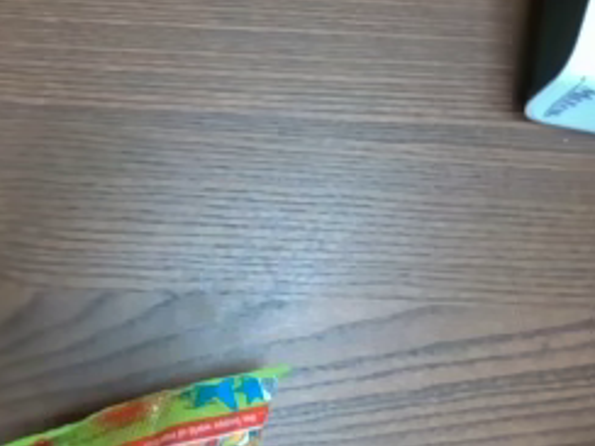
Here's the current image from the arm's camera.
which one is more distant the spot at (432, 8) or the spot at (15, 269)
the spot at (432, 8)

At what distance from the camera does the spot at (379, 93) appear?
42.1 cm, roughly.

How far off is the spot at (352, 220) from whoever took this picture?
Somewhere near 40.8 cm.

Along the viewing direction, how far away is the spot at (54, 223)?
Approximately 37.5 cm.

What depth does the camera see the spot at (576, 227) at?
About 43.5 cm.

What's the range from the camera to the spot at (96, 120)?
38.7 cm from the camera.

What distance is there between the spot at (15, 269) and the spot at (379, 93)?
Close to 20.3 cm.

